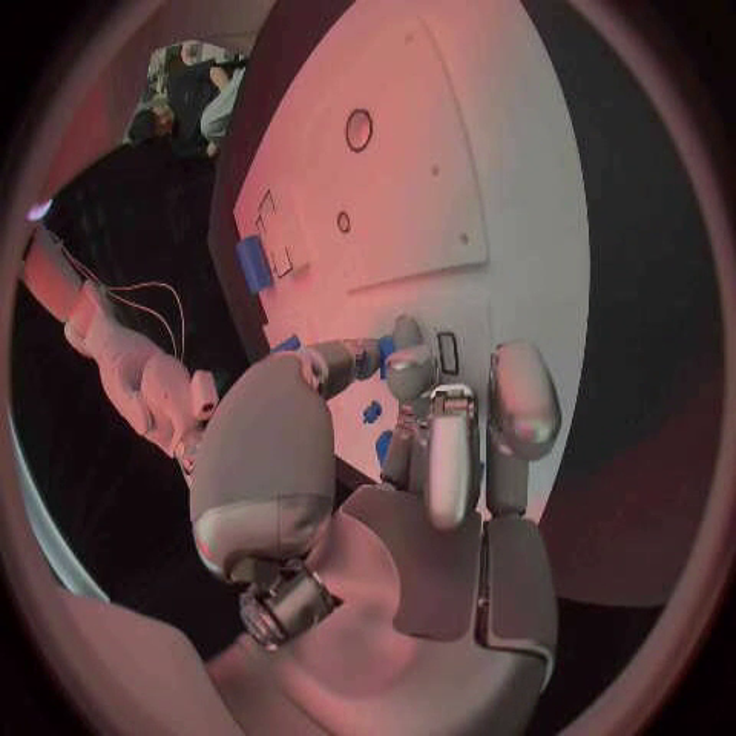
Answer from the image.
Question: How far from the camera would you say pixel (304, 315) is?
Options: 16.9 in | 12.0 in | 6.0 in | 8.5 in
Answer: 8.5 in

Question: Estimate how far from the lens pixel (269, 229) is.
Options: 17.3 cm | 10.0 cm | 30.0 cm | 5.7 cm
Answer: 17.3 cm

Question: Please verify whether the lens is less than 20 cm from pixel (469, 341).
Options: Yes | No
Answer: Yes

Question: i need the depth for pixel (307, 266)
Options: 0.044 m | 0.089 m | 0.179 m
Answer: 0.179 m

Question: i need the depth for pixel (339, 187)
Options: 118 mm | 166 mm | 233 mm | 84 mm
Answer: 118 mm

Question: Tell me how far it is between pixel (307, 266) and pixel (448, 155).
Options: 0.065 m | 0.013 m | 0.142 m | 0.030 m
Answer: 0.142 m

